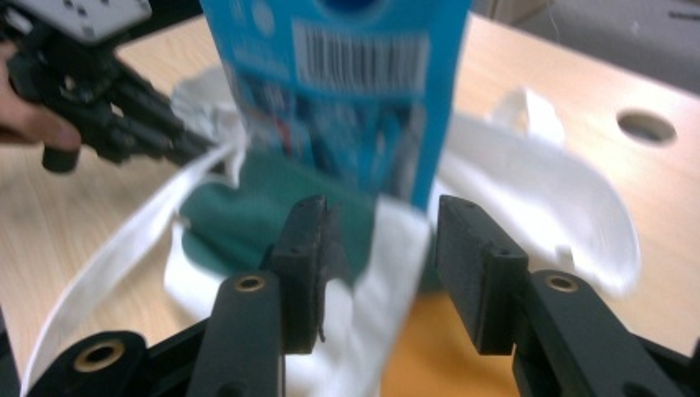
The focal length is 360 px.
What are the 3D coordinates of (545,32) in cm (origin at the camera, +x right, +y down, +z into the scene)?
(98.1, -82.9, 178.1)

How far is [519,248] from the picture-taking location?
2.95 inches

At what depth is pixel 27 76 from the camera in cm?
22.4

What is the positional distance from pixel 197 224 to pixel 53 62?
0.452 feet

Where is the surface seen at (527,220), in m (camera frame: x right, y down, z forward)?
(0.132, 0.017, 0.266)

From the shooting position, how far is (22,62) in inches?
8.81

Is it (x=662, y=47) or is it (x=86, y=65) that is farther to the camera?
(x=662, y=47)

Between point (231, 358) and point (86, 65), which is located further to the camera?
point (86, 65)

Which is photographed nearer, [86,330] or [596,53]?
[86,330]

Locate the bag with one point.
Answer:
(388, 273)

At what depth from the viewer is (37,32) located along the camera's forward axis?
0.731 ft

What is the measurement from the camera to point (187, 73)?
0.42 m

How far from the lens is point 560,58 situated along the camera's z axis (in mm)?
426

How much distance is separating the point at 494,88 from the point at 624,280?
23.4cm

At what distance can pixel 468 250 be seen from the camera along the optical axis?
83 mm

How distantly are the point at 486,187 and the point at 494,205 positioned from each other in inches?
0.68

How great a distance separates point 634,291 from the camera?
24.5 cm

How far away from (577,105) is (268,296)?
16.25 inches
